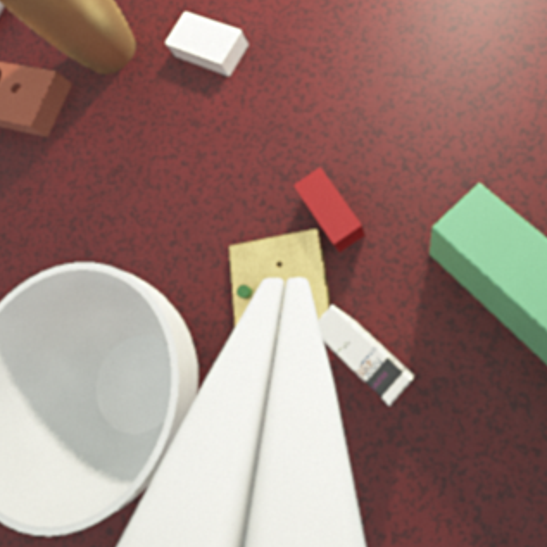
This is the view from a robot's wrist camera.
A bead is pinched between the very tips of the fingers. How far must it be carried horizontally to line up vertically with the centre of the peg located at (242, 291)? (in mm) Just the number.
87
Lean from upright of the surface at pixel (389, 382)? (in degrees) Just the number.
90
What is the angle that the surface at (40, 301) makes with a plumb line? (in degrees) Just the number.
10
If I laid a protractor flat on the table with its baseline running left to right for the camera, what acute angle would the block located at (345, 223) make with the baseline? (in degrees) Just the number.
59
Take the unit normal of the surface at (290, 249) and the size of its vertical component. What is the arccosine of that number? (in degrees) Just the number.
0
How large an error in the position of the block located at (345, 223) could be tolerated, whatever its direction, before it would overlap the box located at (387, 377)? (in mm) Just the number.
52
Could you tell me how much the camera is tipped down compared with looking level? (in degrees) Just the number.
69
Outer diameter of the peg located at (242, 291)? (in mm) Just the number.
10
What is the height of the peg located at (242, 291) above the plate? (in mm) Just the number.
7
